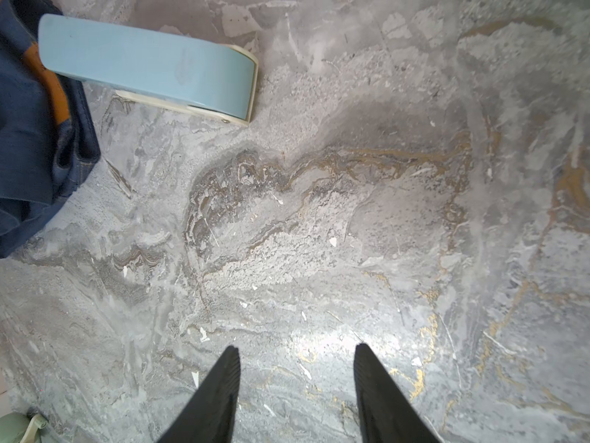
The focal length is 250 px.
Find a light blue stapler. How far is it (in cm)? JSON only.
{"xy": [178, 72], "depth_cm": 14.4}
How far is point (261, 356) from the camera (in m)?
0.207
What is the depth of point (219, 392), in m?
0.071
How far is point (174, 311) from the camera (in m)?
0.248
